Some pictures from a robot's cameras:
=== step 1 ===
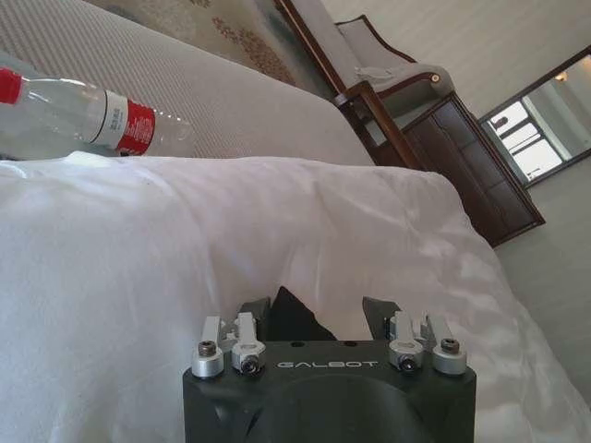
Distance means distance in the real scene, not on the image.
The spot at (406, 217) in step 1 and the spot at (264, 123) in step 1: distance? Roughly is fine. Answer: Roughly 0.4 m.
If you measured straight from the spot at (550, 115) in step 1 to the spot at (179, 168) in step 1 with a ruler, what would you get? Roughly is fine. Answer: That's roughly 3.4 m.
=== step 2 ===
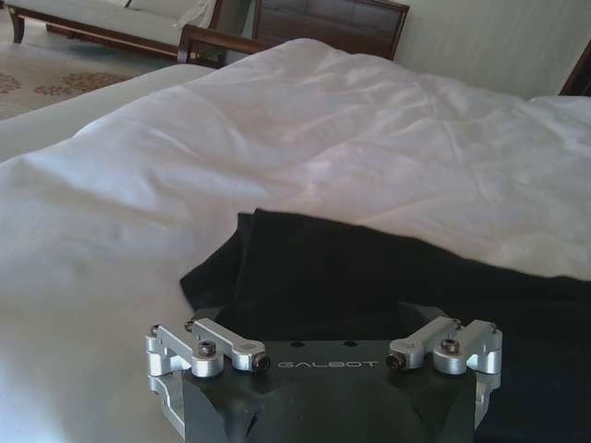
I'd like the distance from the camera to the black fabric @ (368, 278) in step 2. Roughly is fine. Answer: It's 0.3 m away.
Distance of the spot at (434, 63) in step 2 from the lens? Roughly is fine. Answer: 3.3 m, roughly.
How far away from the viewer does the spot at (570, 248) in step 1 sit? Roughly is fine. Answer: I'd estimate 2.9 m.
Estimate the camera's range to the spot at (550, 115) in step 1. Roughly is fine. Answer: Roughly 2.8 m from the viewpoint.
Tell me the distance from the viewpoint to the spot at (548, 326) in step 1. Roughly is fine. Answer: Around 3.0 m.
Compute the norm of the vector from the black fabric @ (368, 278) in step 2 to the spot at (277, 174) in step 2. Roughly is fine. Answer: Just about 0.2 m.
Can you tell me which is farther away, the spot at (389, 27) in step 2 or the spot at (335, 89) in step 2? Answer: The spot at (389, 27) in step 2 is further away.
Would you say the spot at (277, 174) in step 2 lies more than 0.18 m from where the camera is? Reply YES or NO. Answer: YES
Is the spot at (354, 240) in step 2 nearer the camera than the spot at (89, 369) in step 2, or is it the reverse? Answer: That's the spot at (89, 369) in step 2.
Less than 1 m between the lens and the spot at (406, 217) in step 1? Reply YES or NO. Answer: YES
